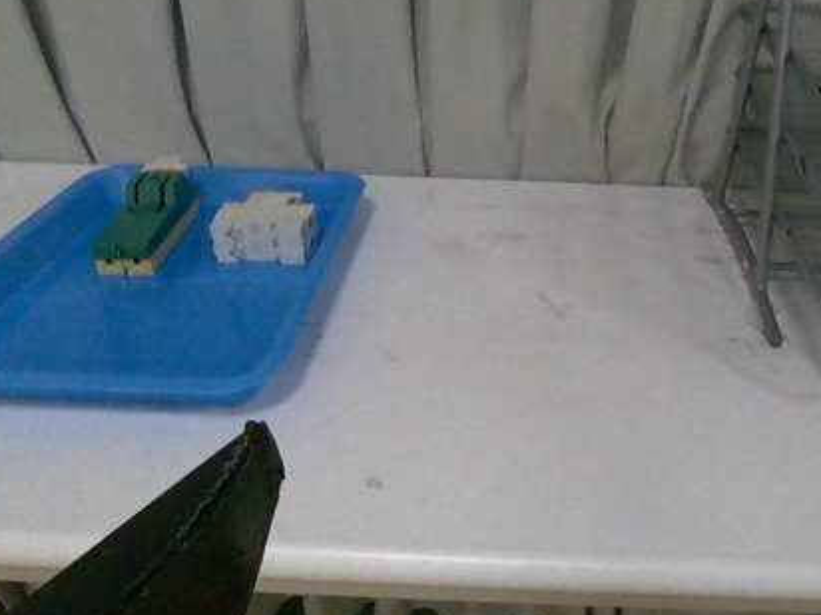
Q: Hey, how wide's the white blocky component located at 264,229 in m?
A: 0.086 meters
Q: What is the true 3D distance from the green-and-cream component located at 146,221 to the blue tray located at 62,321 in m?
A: 0.118 meters
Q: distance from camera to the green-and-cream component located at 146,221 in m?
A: 0.665 meters
